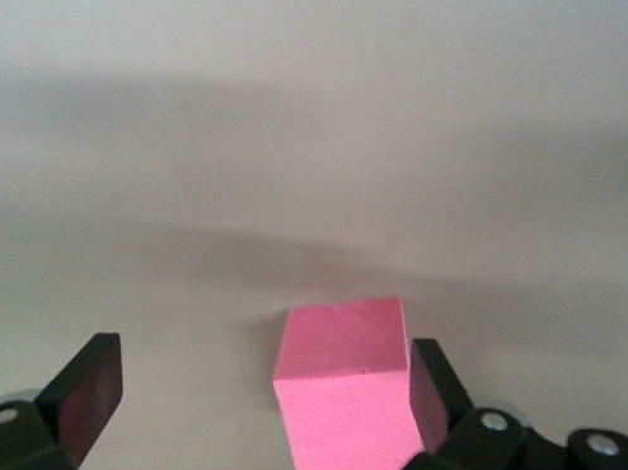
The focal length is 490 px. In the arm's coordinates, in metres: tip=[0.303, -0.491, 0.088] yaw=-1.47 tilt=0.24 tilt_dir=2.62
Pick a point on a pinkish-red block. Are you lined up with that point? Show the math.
Pinkish-red block: at (343, 388)
Spot straight below the gripper: (304, 242)
Error right in the picture ~ 0.024 m
Error up in the picture ~ -0.041 m
Picture right, in the arm's axes = (cos(yaw), sin(yaw)) = (cos(-1.47), sin(-1.47)) = (0.101, -0.995)
Picture up, in the arm's axes = (-sin(yaw), cos(yaw)) = (0.995, 0.101)
Move = error right * picture right + error up * picture up = 0.024 * (0.101, -0.995) + (-0.041) * (0.995, 0.101) = (-0.038, -0.028) m
Target = tip + move = (0.303, -0.491) + (-0.038, -0.028) = (0.265, -0.519) m
Length of the move = sqrt((-0.038)**2 + (-0.028)**2) = 0.047 m
Lined up (within 0.02 m)? 0.047 >= 0.02, so no
